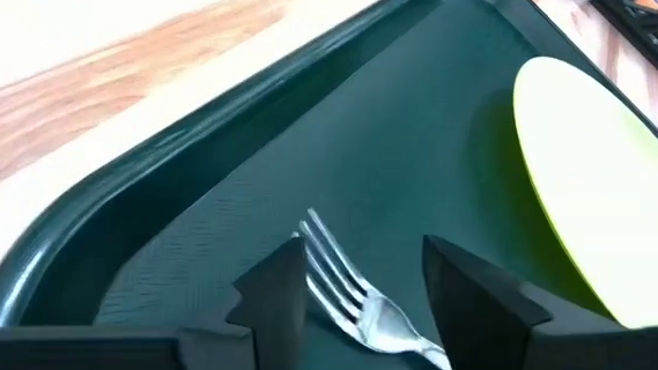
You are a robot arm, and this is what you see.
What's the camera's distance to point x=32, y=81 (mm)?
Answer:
130
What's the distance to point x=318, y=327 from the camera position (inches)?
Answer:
5.3
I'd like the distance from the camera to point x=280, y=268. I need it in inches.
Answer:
3.2
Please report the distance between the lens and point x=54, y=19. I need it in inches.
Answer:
5.7
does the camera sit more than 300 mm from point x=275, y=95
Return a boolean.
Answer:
False
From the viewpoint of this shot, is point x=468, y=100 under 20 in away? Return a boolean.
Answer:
True
